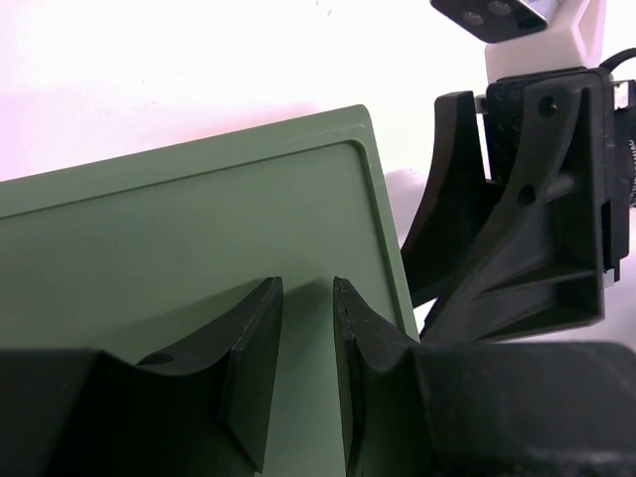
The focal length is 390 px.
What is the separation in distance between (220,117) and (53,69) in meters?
0.133

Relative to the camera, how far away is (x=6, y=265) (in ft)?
0.402

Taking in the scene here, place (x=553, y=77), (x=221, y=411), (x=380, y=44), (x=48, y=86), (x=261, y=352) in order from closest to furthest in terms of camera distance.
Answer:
(x=221, y=411)
(x=261, y=352)
(x=553, y=77)
(x=48, y=86)
(x=380, y=44)

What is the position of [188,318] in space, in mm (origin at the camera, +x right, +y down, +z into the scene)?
(-47, 28, 137)

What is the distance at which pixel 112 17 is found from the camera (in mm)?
314

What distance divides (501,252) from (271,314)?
9.3cm

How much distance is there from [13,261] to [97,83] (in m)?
0.250

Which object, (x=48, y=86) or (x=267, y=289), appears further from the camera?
(x=48, y=86)

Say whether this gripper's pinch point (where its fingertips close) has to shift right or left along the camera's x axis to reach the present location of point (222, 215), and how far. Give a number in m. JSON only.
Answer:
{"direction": "left", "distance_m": 0.028}

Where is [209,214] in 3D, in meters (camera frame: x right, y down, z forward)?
(-0.039, -0.009, 0.135)

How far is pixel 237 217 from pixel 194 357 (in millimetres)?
69

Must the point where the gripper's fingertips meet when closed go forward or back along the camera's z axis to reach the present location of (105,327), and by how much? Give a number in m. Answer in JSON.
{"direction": "back", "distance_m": 0.018}

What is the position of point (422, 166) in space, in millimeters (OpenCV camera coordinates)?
(99, -71, 380)

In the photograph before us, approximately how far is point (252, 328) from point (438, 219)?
128mm

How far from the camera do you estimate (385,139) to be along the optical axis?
1.214 feet

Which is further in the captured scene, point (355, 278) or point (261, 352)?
point (355, 278)

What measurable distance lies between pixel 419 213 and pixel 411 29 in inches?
9.94

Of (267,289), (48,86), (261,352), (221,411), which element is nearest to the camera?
(221,411)

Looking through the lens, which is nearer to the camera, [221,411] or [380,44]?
[221,411]

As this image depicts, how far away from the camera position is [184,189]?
132 mm

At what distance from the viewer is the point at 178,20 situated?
1.063 feet

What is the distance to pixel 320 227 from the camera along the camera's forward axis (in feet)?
0.473

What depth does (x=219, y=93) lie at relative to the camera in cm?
33.6

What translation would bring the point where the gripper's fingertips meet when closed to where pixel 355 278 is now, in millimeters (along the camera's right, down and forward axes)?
(20, -3, 0)

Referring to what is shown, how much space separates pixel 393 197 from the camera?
377mm

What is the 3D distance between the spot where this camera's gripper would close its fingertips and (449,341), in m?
0.065

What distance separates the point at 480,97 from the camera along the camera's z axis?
0.614 feet
